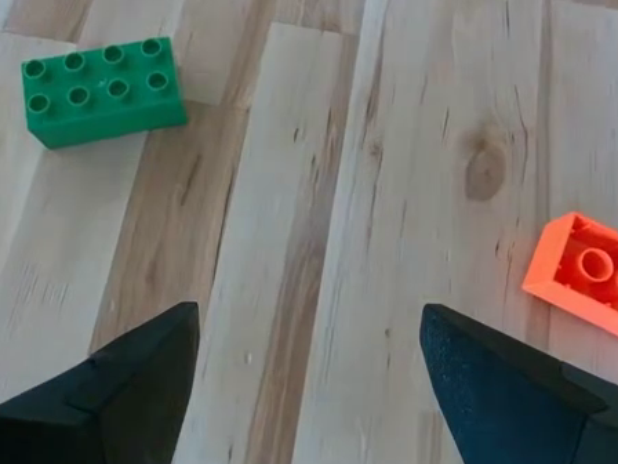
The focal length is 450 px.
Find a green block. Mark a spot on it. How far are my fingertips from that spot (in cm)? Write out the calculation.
Where the fingertips would meet: pixel (319, 326), depth: about 11.0 cm
Green block: pixel (101, 93), depth: about 18.3 cm
Forward = object depth - fingertip depth = 18.3 - 11.0 = 7.3 cm
Right of the fingertips: about -8.3 cm
Down from the fingertips: about -8.3 cm
Straight-line distance = sqrt(forward^2 + right^2 + down^2) = sqrt(7.3^2 + (-8.3)^2 + (-8.3)^2) = 13.8 cm
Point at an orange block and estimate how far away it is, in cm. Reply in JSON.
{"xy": [600, 274], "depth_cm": 17.0}
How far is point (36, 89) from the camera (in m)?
0.183
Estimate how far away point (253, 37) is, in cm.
21.2
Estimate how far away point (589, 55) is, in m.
0.214
